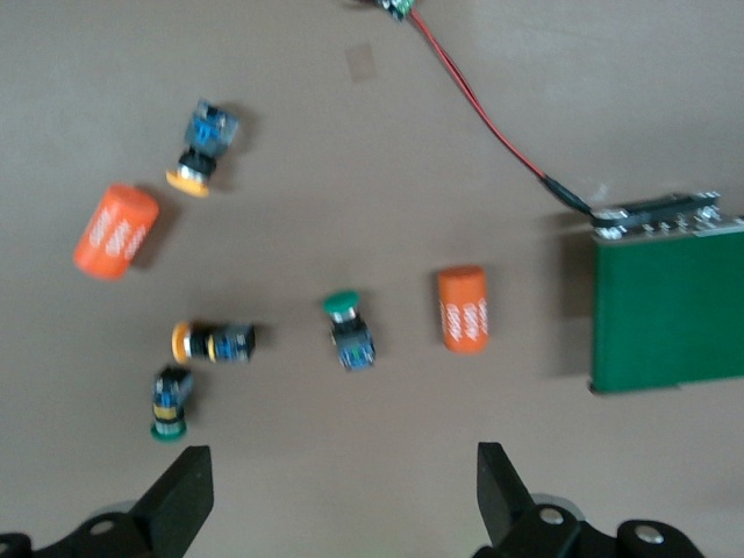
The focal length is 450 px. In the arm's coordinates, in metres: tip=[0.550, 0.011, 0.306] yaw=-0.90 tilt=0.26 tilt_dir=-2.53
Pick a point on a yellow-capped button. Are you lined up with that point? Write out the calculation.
Yellow-capped button: pixel (216, 343)
Spot straight below the gripper: (369, 239)
Offset right in the picture: about -0.156 m
Offset up in the picture: about -0.096 m
Picture right, in the arm's axes = (cos(yaw), sin(yaw)) = (cos(-0.90), sin(-0.90)) = (0.622, -0.783)
Picture up, in the arm's axes = (-sin(yaw), cos(yaw)) = (0.783, 0.622)
Move = offset right * picture right + offset up * picture up = -0.156 * (0.622, -0.783) + (-0.096) * (0.783, 0.622) = (-0.172, 0.062) m
New position = tip + move = (0.550, 0.011) + (-0.172, 0.062) = (0.378, 0.073) m
Distance to move = sqrt((-0.172)^2 + 0.062^2) = 0.183 m
Lined up (within 0.02 m)? 0.183 >= 0.02, so no
